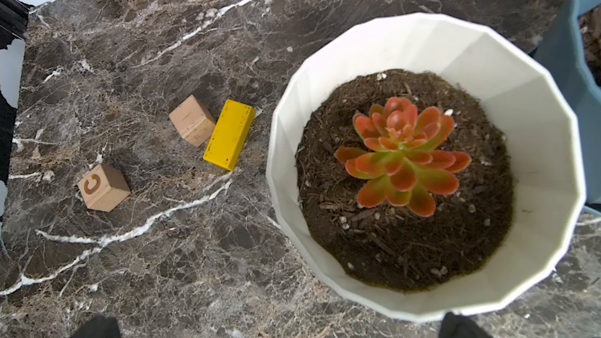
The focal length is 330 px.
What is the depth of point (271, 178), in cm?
16.7
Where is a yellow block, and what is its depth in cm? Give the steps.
Location: (225, 146)
Edge pixels: (217, 165), (241, 103)
Size in the image = √((241 − 217)² + (165 − 103)²) = 66 px
Actual size ≈ 5.9 cm
Depth = focal length × actual size ÷ size in the image = 330 × 5.9 ÷ 66 = 29.5 cm
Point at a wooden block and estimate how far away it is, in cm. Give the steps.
Location: (104, 189)
Edge pixels: (90, 171), (115, 206)
Size in the image = √((115 − 90)² + (206 − 171)²) = 43 px
Actual size ≈ 3.9 cm
Depth = focal length × actual size ÷ size in the image = 330 × 3.9 ÷ 43 = 29.9 cm
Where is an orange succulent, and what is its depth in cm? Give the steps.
Location: (409, 170)
Edge pixels: (377, 104), (431, 215)
Size in the image = √((431 − 377)² + (215 − 104)²) = 123 px
Actual size ≈ 6.5 cm
Depth = focal length × actual size ÷ size in the image = 330 × 6.5 ÷ 123 = 17.4 cm
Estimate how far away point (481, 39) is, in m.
0.161
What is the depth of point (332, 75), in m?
0.201
